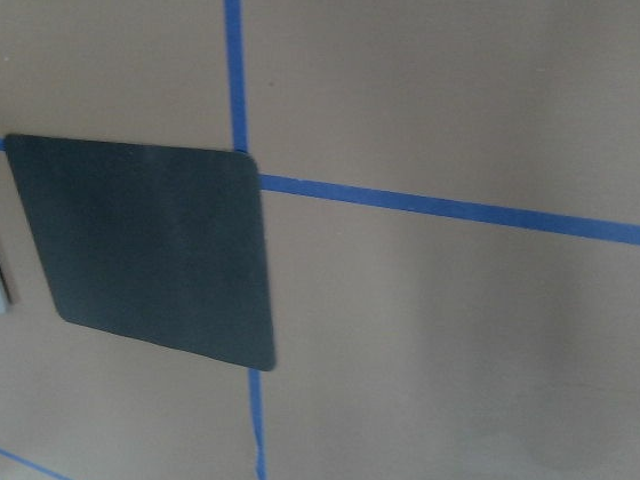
Comparing the spot at 162,382 and the spot at 548,17, the smaller distance from the camera belongs to the spot at 548,17.
Between the spot at 569,60 and the spot at 360,132, the one that comes first in depth is the spot at 569,60.
distance from the spot at 7,40 to the spot at 126,431 is roughly 345 mm
From the lens, the spot at 334,80 is about 261 mm away.
The spot at 162,382 lies at a distance from the spot at 360,132 of about 281 mm.
